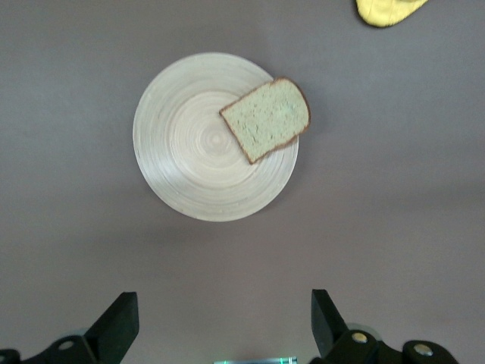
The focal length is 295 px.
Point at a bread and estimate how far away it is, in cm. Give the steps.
Pixel: (267, 119)
Endpoints: (236, 138), (304, 96)
Span in the image = sqrt((304 - 236)**2 + (138 - 96)**2) = 80 px
Actual span ~ 14.0 cm
Depth = focal length * actual span / span in the image = 295 * 14.0 / 80 = 51.6 cm
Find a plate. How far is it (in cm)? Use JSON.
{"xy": [189, 159], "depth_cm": 56.8}
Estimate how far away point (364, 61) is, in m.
0.522
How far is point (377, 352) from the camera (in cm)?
9.7
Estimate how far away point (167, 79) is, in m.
0.516
